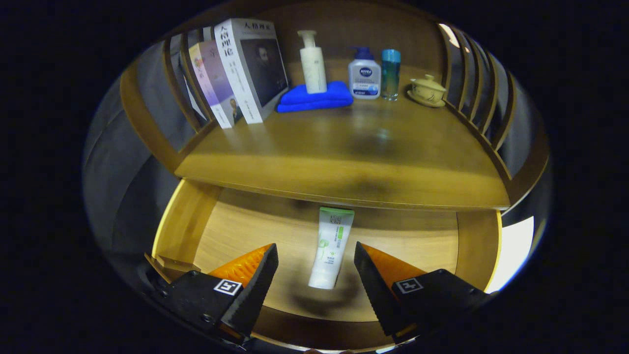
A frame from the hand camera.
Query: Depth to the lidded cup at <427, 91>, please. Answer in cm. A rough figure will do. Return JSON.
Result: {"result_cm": 21}
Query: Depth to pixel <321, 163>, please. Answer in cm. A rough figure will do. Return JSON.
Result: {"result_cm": 17}
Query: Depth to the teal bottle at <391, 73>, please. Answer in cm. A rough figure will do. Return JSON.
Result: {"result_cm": 21}
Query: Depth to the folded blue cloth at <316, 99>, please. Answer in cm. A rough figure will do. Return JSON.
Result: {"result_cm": 24}
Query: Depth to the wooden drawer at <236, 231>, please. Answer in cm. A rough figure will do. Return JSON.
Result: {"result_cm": 26}
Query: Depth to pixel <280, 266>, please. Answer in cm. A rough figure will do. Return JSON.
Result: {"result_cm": 22}
